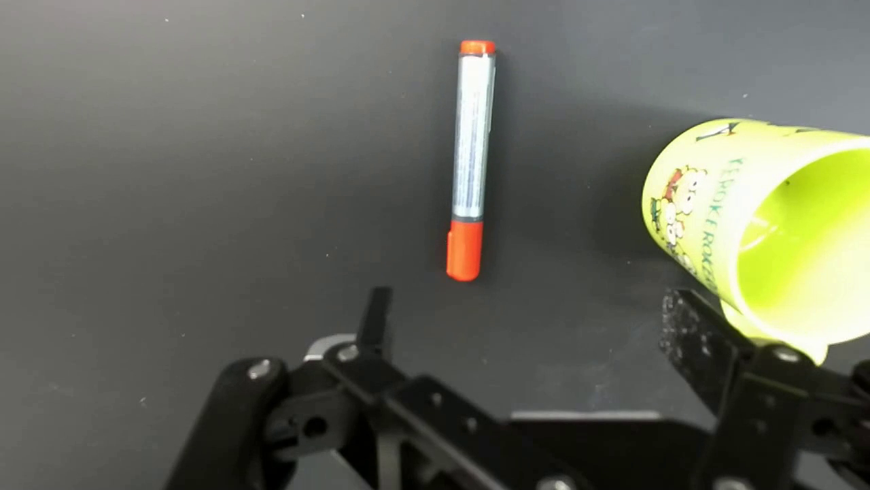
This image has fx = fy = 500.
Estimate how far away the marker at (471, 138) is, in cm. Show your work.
Physical size: about 12.8 cm
Opposite edges: (463, 280), (478, 40)
Apparent size = sqrt((478 - 463)^2 + (280 - 40)^2) = 240 px
Distance from the camera = focal length * physical size / apparent size = 500 * 12.8 / 240 = 26.7 cm
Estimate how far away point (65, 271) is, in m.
0.31
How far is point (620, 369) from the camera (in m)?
0.33
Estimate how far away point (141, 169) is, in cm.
28.5
